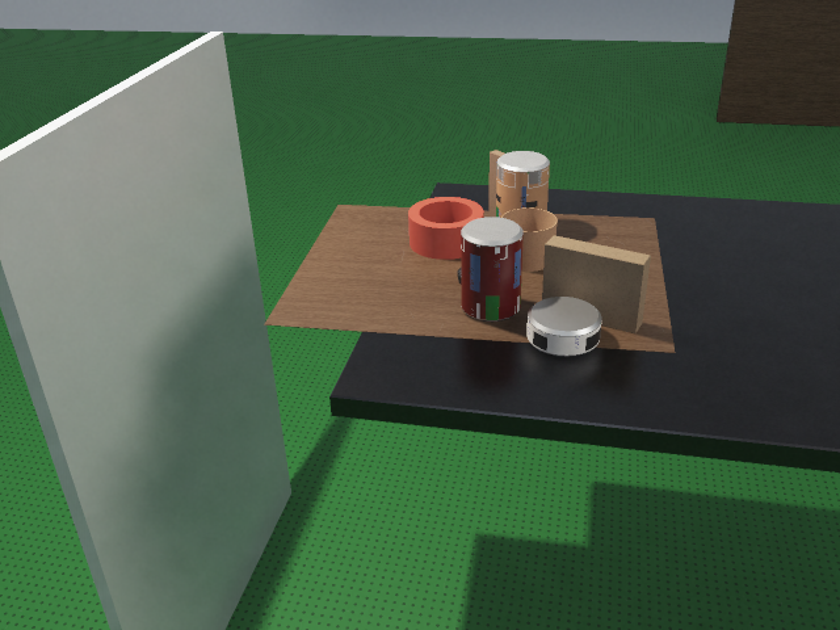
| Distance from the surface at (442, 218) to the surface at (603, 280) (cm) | 33.0 |
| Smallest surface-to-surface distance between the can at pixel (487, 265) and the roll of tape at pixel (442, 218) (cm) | 10.4 |
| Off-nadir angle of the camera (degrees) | 59 |
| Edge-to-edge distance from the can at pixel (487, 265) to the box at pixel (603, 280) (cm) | 2.6 |
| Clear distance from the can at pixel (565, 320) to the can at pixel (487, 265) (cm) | 2.9 |
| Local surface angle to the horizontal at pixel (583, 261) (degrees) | 90 |
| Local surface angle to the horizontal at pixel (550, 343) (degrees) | 90 |
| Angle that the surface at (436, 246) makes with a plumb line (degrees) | 0 |
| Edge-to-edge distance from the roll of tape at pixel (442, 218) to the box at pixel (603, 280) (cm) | 16.2 |
